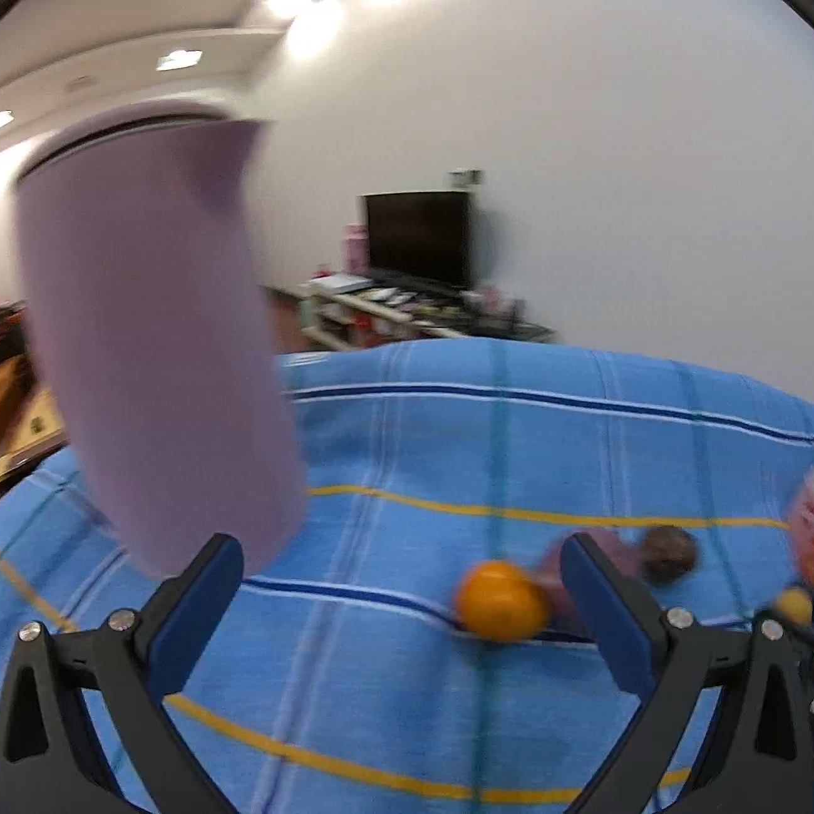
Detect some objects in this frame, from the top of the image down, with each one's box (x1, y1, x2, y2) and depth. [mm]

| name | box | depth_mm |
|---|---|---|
| pink bottle | [16, 102, 306, 576] | 116 |
| black television | [364, 190, 472, 289] | 1621 |
| white tv stand | [301, 281, 554, 351] | 2226 |
| dark brown round fruit | [641, 526, 698, 585] | 157 |
| orange fruit | [455, 560, 549, 642] | 140 |

